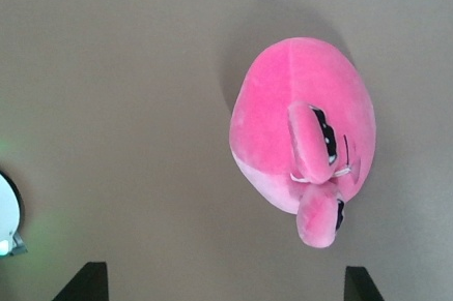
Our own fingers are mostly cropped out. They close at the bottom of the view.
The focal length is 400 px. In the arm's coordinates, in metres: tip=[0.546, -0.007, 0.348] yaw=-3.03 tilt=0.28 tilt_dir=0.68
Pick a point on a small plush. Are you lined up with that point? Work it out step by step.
Small plush: at (303, 121)
Where the gripper would land: (293, 157)
Offset right in the picture ~ 0.011 m
Offset up in the picture ~ 0.039 m
Picture right, in the arm's axes = (cos(yaw), sin(yaw)) = (cos(-3.03), sin(-3.03)) = (-0.994, -0.111)
Picture up, in the arm's axes = (-sin(yaw), cos(yaw)) = (0.111, -0.994)
Move = offset right * picture right + offset up * picture up = 0.011 * (-0.994, -0.111) + 0.039 * (0.111, -0.994) = (-0.007, -0.040) m
New position = tip + move = (0.546, -0.007) + (-0.007, -0.040) = (0.539, -0.047) m
Distance to move = sqrt((-0.007)**2 + (-0.040)**2) = 0.041 m
Lined up (within 0.02 m)? 0.041 >= 0.02, so no
